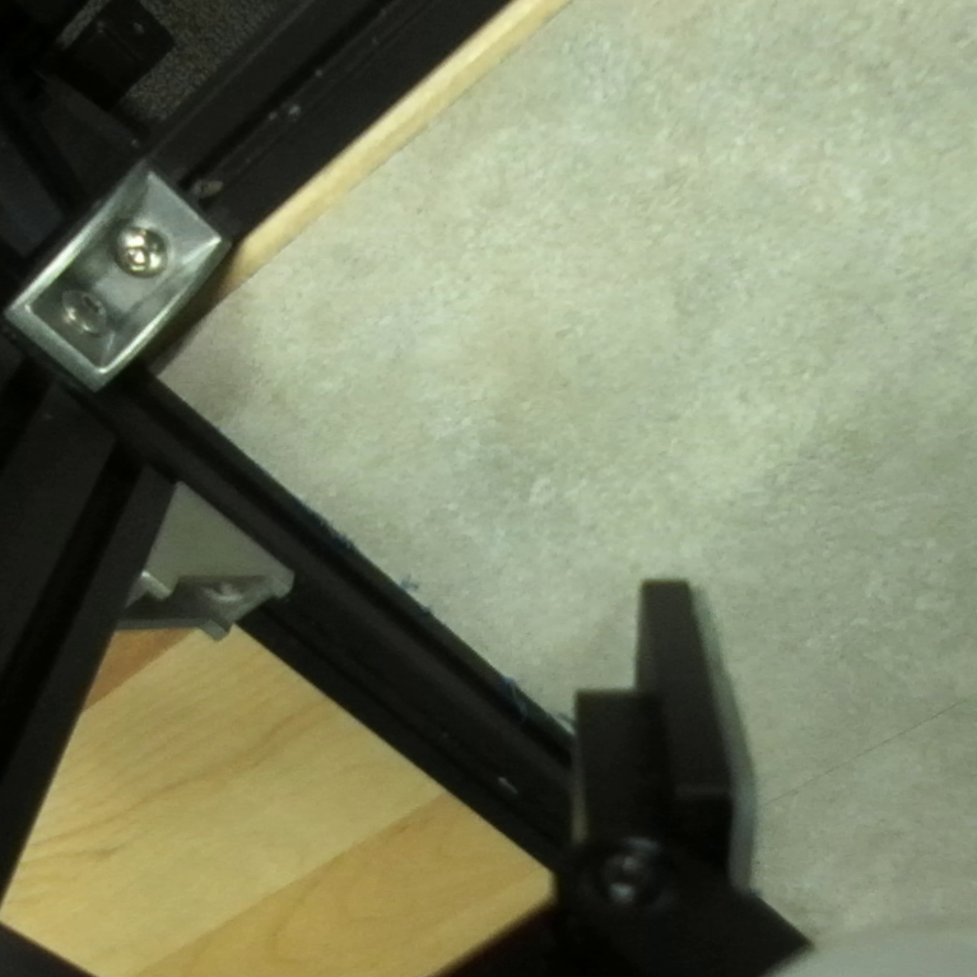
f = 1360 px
Measure the metal bracket @ column 136, row 257 for me, longest side. In centimetres, please. Leave out the unit. 3.4
Depth of the metal bracket @ column 136, row 257 from the viewer, in centimetres? Leave out the unit. 23.0
